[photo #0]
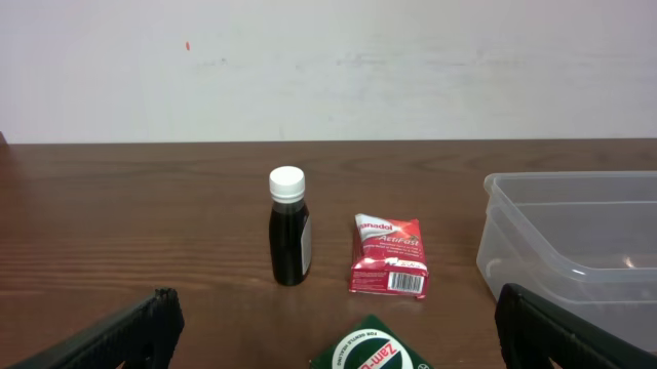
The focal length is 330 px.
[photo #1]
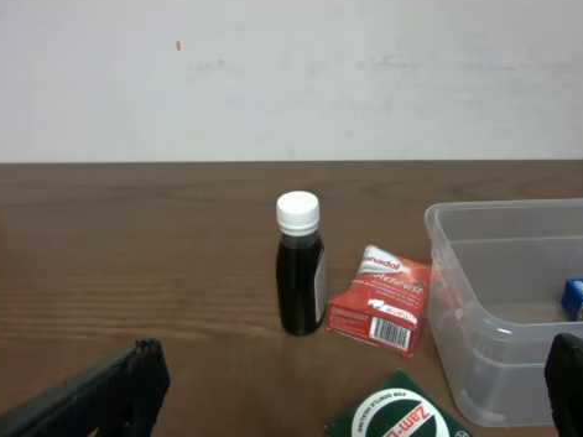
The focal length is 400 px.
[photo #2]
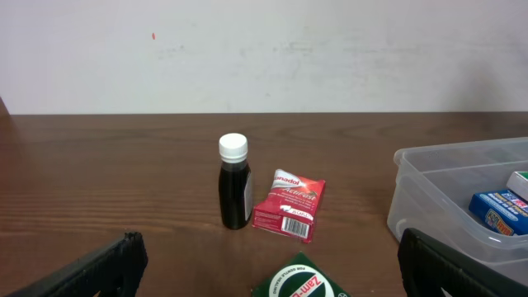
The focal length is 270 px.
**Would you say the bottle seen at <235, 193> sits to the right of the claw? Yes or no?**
No

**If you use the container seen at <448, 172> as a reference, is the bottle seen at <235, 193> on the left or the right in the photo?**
Left

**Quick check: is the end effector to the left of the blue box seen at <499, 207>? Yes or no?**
Yes

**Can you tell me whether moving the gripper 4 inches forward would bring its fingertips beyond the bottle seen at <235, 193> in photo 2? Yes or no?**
No

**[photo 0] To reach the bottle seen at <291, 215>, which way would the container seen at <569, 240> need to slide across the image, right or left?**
Left

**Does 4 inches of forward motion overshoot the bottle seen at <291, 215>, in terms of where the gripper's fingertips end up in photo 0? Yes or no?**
No

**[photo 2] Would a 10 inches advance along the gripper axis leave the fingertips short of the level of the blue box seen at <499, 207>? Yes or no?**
No

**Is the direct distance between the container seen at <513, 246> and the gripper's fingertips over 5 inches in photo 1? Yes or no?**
Yes

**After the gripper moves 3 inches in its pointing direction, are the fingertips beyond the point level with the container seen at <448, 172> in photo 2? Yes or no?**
No

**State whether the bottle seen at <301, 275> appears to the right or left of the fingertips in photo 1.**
Left

